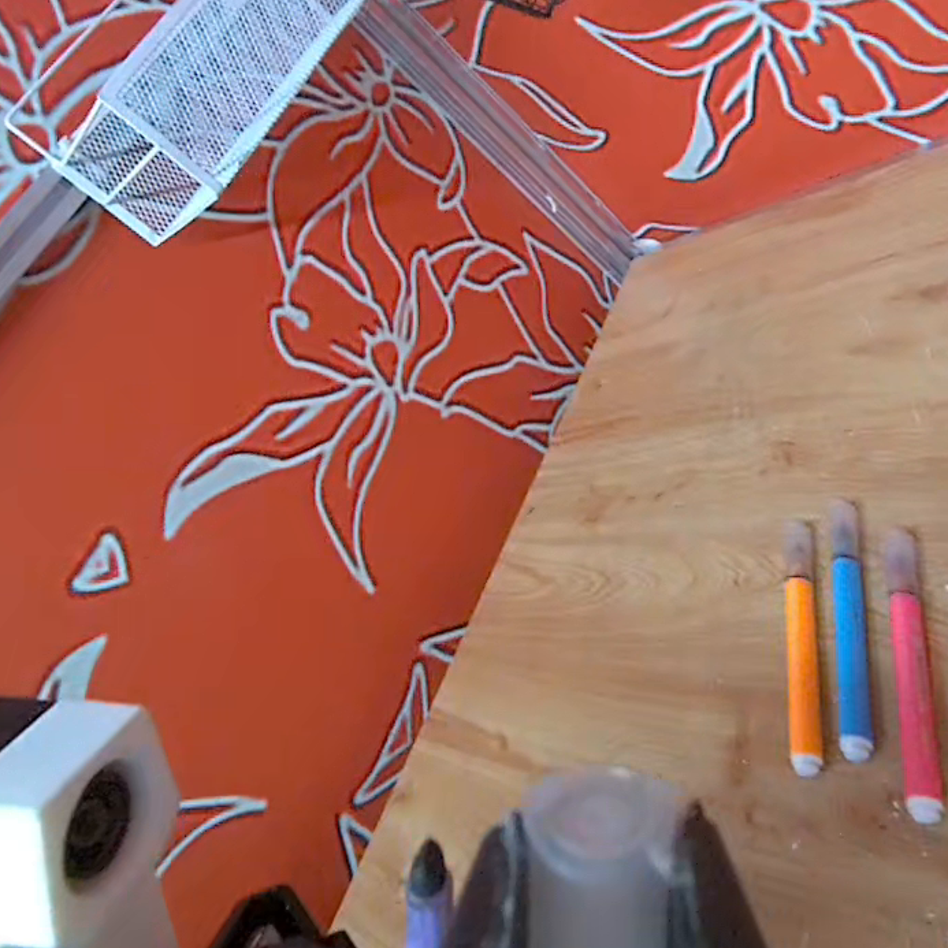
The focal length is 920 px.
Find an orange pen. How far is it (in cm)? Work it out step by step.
Pixel: (799, 531)
Edges: (797, 523), (807, 776)
Apparent span = sqrt((807 - 797)^2 + (776 - 523)^2) = 253 px
Real span: about 13.7 cm
Depth = focal length * real span / apparent span = 920 * 13.7 / 253 = 49.8 cm
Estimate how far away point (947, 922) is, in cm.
36.5
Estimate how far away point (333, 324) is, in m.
0.77
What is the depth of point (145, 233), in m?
0.65
